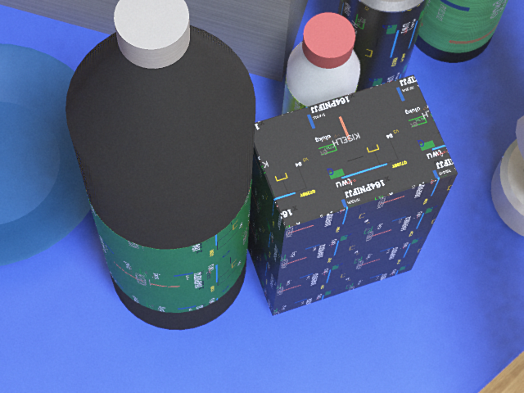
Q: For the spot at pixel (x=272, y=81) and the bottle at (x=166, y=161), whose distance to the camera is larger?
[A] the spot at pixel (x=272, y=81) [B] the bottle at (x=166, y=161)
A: [A]
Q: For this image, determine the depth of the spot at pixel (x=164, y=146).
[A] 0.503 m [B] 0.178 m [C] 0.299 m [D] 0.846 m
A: [A]
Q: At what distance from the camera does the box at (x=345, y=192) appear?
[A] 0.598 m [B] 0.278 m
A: [A]
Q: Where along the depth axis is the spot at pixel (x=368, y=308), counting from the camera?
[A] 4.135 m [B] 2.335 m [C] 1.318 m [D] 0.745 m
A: [D]
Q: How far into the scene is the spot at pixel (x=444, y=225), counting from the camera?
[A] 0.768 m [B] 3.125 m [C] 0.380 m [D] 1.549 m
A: [A]
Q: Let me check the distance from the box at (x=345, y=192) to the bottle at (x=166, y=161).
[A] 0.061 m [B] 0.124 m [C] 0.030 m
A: [B]
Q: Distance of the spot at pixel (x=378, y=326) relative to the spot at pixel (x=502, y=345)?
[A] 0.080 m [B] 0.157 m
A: [A]
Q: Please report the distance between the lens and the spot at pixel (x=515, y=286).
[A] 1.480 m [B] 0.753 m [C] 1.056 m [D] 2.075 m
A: [B]
